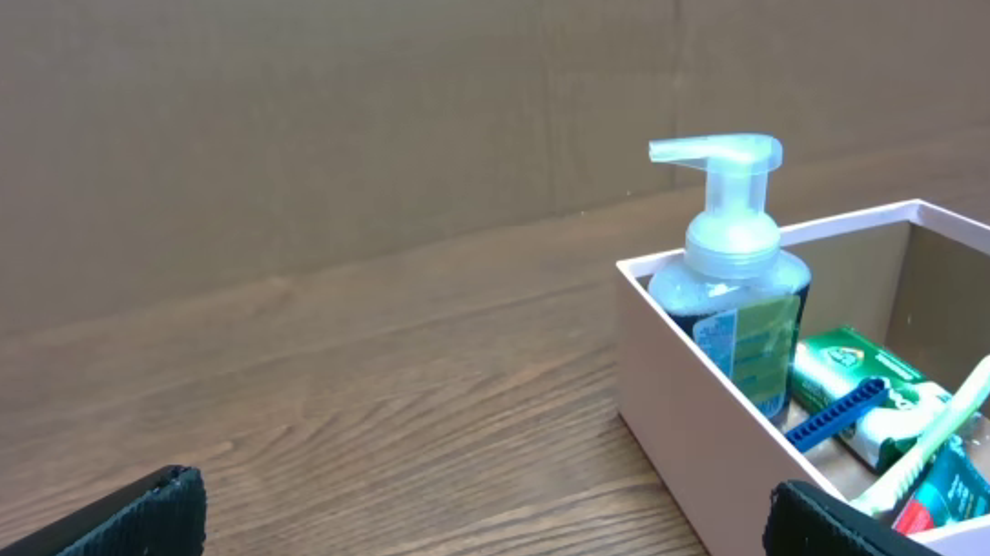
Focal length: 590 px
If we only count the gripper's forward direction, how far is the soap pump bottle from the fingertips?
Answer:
18.0 cm
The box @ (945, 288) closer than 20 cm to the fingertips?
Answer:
no
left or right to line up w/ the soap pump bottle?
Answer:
right
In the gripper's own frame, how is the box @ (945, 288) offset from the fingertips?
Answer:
26.0 cm right, 7.1 cm down and 22.7 cm forward
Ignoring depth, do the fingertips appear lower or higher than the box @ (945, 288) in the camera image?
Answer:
lower
